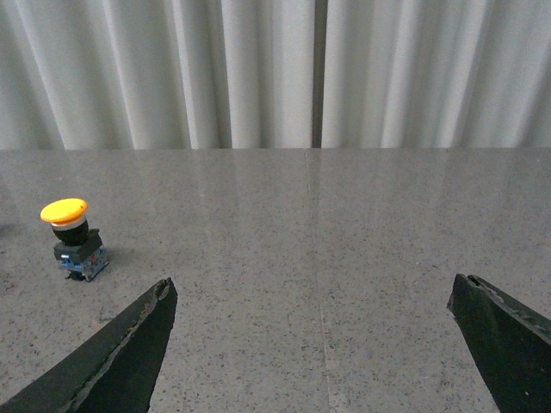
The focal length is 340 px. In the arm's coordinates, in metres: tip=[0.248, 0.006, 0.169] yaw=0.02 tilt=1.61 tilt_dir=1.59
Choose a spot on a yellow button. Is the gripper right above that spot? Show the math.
Yellow button: at (64, 211)
Going straight down, the gripper lands: below the image
Error right in the image ~ -0.203 m
Error up in the image ~ 0.195 m
Image right, in the arm's axes = (cos(yaw), sin(yaw)) = (cos(0.02), sin(0.02)) = (1.000, 0.020)
Image up, in the arm's axes = (-sin(yaw), cos(yaw)) = (-0.020, 1.000)
Move = error right * image right + error up * image up = -0.203 * (1.000, 0.020) + 0.195 * (-0.020, 1.000) = (-0.207, 0.191) m
New position = tip + move = (0.248, 0.006) + (-0.207, 0.191) = (0.041, 0.197) m
Length of the move = sqrt((-0.207)**2 + 0.191**2) = 0.282 m
Lined up (within 0.02 m)? 0.282 >= 0.02, so no
